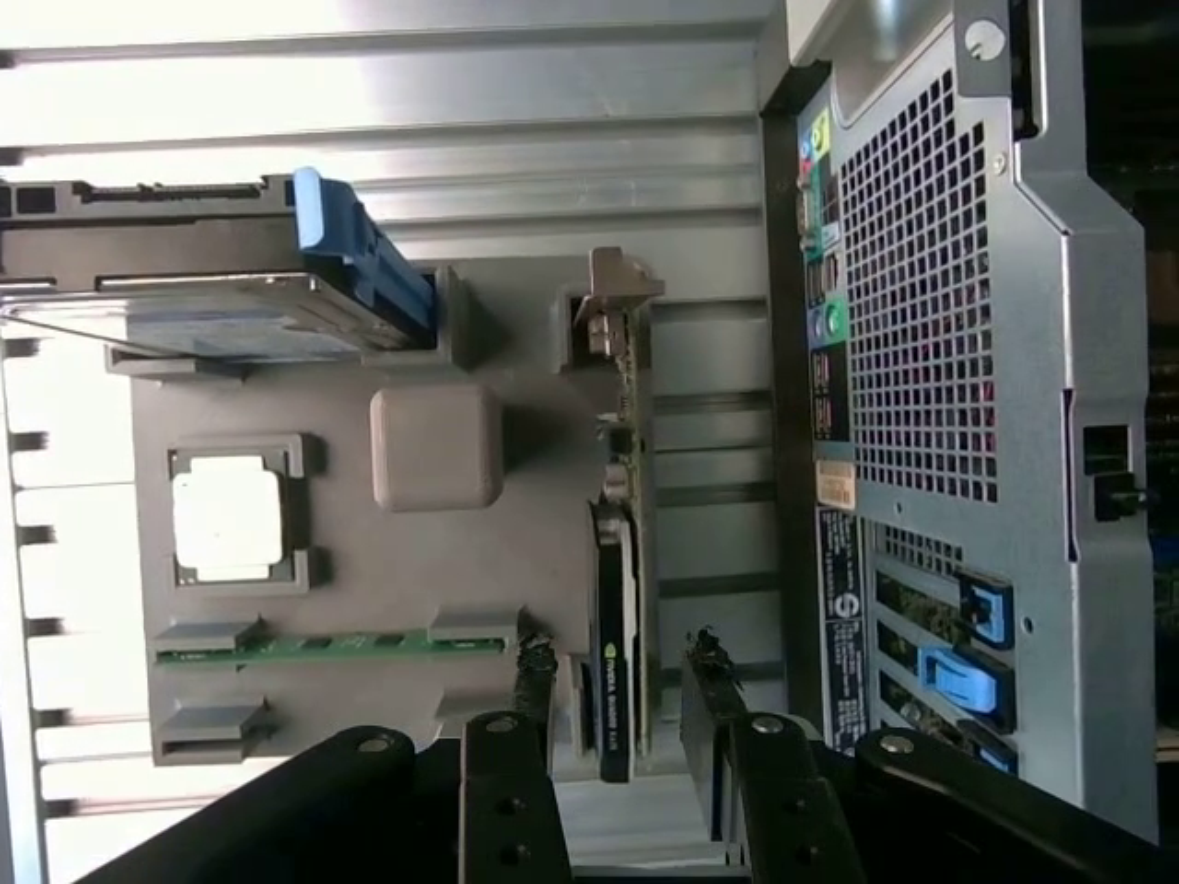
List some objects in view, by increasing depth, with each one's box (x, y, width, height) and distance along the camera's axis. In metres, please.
hard drive with blue handle: [0, 169, 437, 194]; 0.153 m
green RAM stick: [157, 630, 348, 35]; 0.288 m

